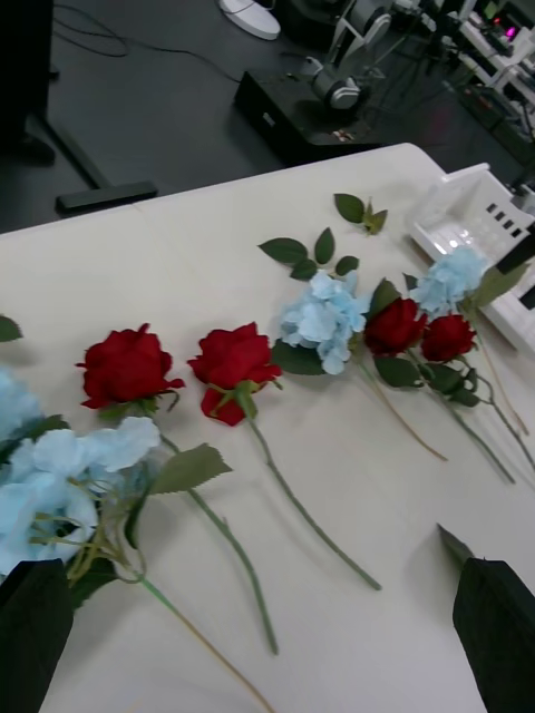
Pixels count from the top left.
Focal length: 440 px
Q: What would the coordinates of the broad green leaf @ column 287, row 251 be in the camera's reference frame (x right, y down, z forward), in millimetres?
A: (32, -154, 635)
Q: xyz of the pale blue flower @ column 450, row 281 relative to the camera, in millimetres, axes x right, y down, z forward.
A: (288, -118, 676)
